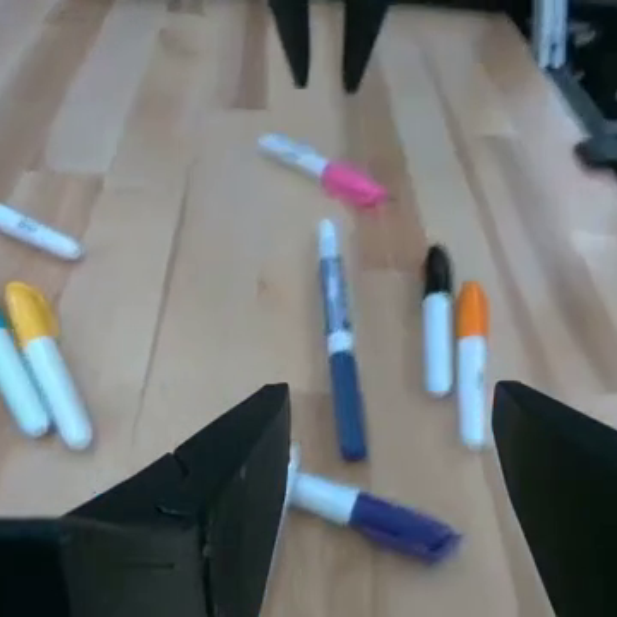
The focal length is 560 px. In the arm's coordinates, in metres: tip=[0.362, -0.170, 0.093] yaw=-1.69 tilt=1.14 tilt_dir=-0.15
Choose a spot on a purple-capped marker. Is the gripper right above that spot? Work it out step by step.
Purple-capped marker: pixel (369, 511)
Spot straight below the gripper: (355, 591)
Gap right in the picture ≈ 0.004 m
Gap up in the picture ≈ 0.022 m
Picture right, in the arm's axes = (cos(yaw), sin(yaw)) = (cos(-1.69), sin(-1.69)) = (-0.119, -0.993)
Picture up, in the arm's axes = (-sin(yaw), cos(yaw)) = (0.993, -0.119)
Move = gap right × picture right + gap up × picture up = 0.004 × (-0.119, -0.993) + 0.022 × (0.993, -0.119) = (0.021, -0.007) m
Target = tip + move = (0.362, -0.170) + (0.021, -0.007) = (0.383, -0.177) m
Distance to move = √(0.021² + (-0.007)²) = 0.022 m
Lined up (within 0.02 m)? 0.022 ≥ 0.02, so no
